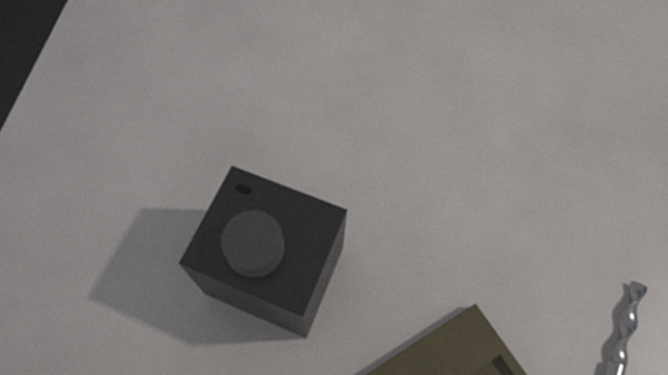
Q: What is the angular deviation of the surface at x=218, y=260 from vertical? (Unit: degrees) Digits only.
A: 90
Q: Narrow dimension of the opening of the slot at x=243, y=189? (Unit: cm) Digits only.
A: 0.4
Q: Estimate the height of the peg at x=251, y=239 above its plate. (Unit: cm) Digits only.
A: 1.3
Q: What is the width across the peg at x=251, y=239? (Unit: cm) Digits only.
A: 2.7
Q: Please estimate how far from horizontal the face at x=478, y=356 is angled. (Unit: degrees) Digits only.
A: 0
